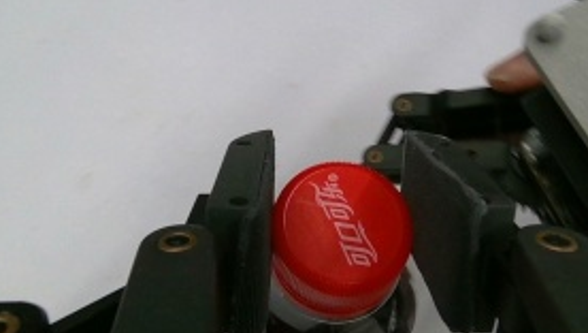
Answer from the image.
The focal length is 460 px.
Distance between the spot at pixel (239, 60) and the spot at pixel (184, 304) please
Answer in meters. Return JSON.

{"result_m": 0.301}

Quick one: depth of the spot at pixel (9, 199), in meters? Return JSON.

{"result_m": 0.283}

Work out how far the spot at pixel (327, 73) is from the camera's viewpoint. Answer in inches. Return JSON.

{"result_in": 13.7}

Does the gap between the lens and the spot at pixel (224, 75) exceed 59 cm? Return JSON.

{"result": false}

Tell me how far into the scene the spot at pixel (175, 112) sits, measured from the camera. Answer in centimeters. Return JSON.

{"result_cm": 32.1}

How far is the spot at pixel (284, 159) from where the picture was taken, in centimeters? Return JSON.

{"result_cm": 31.3}

